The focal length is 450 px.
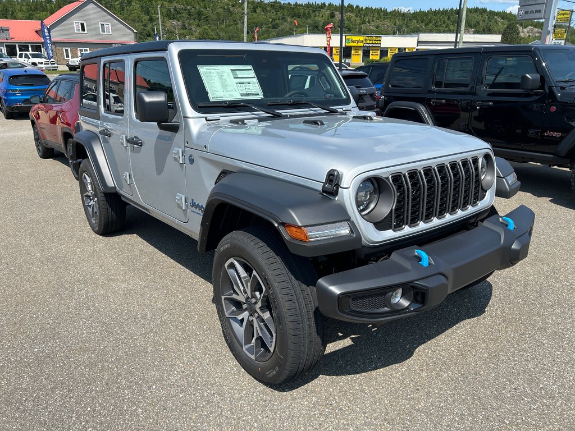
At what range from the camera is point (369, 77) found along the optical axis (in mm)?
13180

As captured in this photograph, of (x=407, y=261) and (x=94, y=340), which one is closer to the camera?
(x=407, y=261)

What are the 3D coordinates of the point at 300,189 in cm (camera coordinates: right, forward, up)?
(7, 243, 14)

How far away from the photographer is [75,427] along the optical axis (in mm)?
2434

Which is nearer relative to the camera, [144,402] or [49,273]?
[144,402]

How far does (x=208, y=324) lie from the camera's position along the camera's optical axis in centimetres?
339

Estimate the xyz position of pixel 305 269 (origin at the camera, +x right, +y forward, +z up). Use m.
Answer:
(0.10, 2.42, -0.29)

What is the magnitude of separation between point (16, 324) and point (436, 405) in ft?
9.94

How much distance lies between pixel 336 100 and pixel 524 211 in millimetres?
1809

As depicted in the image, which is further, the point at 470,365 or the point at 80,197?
the point at 80,197

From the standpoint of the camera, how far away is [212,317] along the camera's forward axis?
347 cm

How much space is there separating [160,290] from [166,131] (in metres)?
1.38

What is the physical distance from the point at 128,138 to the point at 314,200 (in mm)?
2388

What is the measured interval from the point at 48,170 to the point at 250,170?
7.24 meters

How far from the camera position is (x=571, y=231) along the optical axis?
5.20 m

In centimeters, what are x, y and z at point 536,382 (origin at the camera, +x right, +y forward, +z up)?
(149, 272, -100)

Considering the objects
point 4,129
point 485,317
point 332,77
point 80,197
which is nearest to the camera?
point 485,317

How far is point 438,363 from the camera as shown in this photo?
115 inches

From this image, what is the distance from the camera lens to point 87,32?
62.0 metres

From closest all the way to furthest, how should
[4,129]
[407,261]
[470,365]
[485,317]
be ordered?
[407,261] < [470,365] < [485,317] < [4,129]

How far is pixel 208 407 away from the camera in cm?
256

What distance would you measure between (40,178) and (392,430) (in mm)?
7634

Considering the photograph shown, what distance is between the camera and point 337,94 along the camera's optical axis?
13.5 feet
